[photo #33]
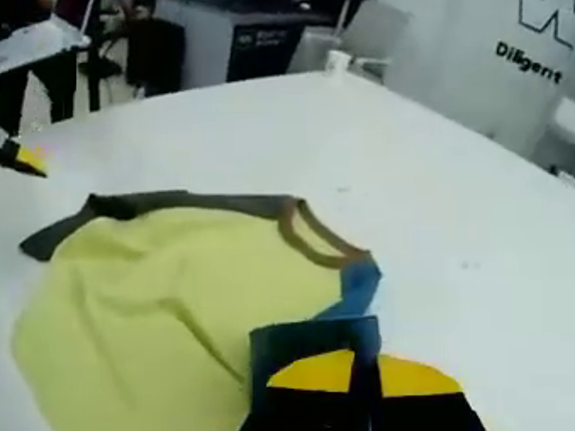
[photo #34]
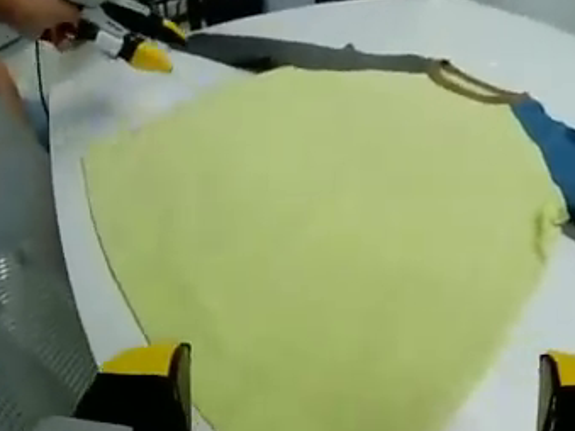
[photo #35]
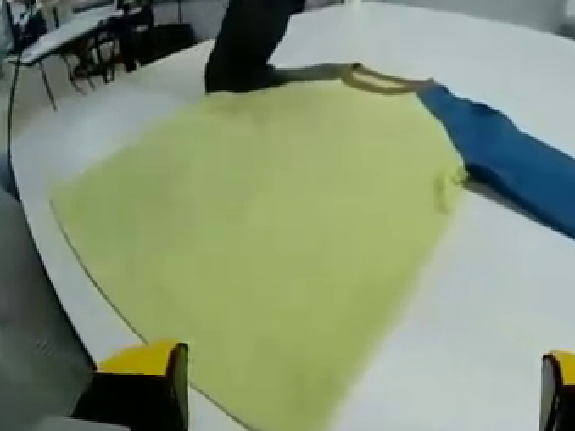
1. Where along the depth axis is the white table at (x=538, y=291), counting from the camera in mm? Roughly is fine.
187 millimetres
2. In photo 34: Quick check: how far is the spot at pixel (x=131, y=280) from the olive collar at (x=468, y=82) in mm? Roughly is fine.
417 millimetres
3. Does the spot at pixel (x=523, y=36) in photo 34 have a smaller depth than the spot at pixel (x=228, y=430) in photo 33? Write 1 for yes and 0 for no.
0
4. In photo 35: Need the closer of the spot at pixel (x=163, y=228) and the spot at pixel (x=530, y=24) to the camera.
the spot at pixel (x=163, y=228)
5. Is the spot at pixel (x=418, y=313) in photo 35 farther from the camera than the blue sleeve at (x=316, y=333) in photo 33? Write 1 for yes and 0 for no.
1
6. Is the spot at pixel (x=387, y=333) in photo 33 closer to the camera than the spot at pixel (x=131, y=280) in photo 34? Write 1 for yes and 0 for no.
0
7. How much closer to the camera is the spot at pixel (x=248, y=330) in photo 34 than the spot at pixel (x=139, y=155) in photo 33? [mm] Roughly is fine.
380 millimetres
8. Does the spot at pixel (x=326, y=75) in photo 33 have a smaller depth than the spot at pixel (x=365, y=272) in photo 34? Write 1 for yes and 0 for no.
0
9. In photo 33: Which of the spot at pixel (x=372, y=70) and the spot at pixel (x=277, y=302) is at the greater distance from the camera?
the spot at pixel (x=372, y=70)
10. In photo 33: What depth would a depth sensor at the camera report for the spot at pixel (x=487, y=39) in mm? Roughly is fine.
2032 millimetres
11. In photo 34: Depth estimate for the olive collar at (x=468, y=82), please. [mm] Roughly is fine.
380 millimetres
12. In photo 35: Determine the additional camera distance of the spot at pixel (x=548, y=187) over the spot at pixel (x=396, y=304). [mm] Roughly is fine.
48 millimetres
